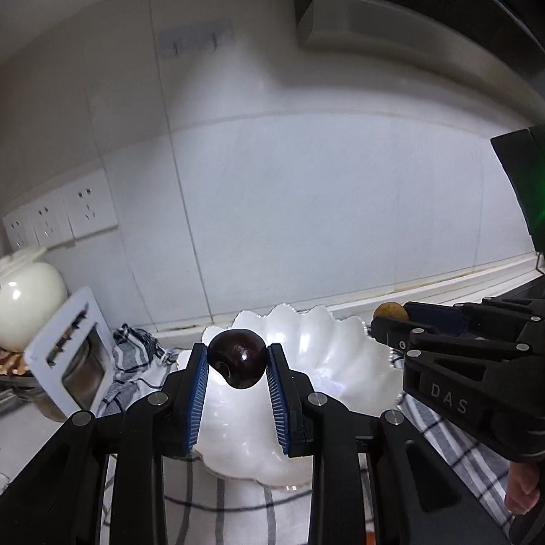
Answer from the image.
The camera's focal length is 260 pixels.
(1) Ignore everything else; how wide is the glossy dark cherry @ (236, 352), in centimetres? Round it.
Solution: around 3 centimetres
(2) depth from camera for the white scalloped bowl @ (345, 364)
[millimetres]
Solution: around 331 millimetres
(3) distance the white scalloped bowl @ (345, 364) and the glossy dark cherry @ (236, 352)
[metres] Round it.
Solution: around 0.28 metres
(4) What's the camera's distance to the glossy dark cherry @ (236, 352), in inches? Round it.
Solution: around 4 inches
